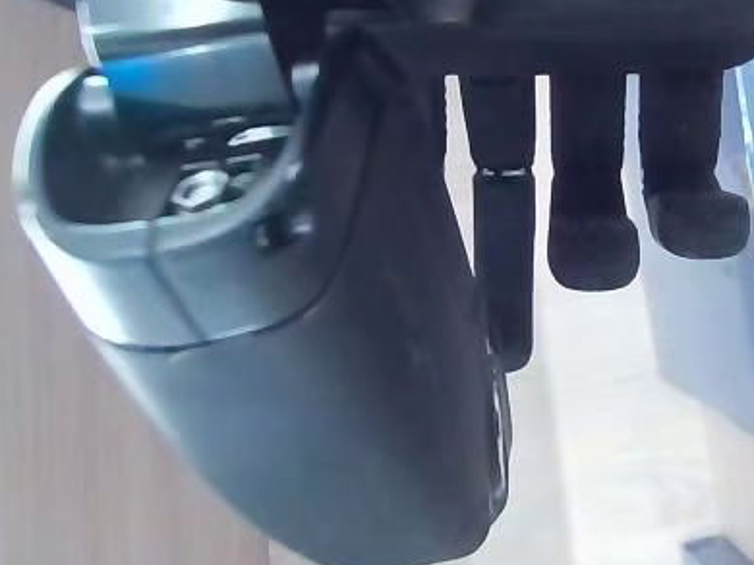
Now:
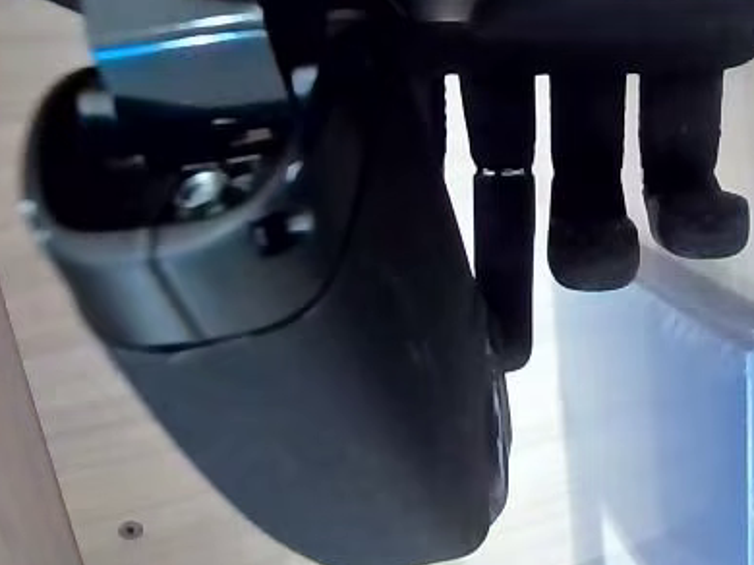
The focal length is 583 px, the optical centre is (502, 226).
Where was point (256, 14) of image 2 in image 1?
on the gripper
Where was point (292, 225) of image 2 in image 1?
on the gripper
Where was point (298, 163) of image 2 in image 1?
on the gripper
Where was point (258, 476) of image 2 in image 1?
on the gripper
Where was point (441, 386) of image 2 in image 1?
on the gripper
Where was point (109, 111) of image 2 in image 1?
on the gripper
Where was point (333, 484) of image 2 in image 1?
on the gripper
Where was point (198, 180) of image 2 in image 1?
on the gripper
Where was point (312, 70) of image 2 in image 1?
on the gripper
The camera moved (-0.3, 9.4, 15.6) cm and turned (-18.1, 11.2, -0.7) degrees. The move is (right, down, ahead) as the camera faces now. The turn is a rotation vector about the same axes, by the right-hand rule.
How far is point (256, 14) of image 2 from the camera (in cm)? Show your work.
Same point in image 1: it moves with the camera, so can't triangulate
Depth ≈ 4.8 cm
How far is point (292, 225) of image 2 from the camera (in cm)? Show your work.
Same point in image 1: it moves with the camera, so can't triangulate
Depth ≈ 4.7 cm
